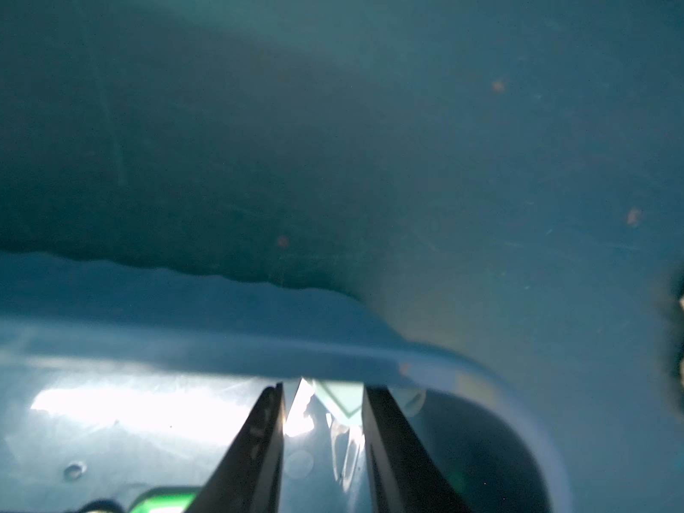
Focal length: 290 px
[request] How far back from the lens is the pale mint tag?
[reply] 114 millimeters
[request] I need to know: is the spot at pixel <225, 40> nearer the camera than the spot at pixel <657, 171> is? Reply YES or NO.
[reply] YES
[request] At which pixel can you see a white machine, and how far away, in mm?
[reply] can't see any white machine
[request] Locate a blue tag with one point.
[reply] can't see any blue tag
